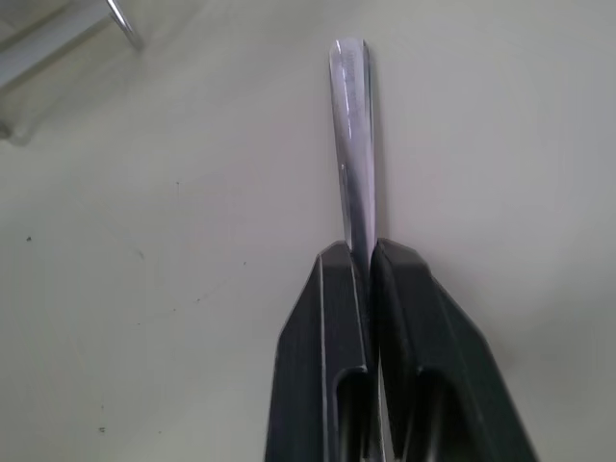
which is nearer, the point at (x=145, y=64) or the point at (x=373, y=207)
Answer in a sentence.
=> That's the point at (x=373, y=207).
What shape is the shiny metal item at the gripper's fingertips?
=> long and narrow with a rounded end
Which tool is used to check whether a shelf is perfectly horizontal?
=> a spirit level
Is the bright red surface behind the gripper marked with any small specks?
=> The surface has some small dark specks, but it is pale grey or off-white, not bright red.
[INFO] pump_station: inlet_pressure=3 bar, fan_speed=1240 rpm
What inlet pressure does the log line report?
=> The log line reports an inlet pressure of 3 bar.
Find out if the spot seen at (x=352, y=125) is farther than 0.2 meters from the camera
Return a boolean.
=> false
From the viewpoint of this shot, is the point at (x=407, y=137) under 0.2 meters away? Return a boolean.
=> true
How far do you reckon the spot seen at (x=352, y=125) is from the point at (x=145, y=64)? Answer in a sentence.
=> I get 0.07 meters.
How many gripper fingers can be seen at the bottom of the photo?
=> two
